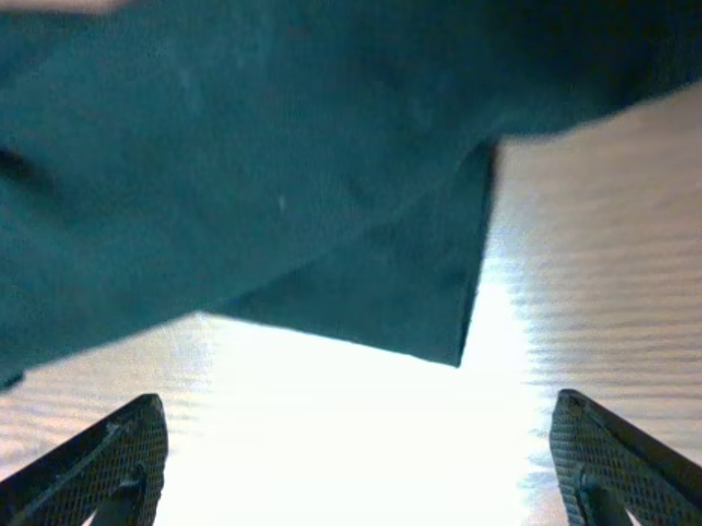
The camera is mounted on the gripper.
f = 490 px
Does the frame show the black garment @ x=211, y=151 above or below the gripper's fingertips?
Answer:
Above
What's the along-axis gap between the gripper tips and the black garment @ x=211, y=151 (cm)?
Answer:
12.4 centimeters
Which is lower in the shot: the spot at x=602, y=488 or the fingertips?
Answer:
The spot at x=602, y=488
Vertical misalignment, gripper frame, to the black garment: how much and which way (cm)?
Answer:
Up by 2.7 centimeters
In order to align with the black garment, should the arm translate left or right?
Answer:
Left
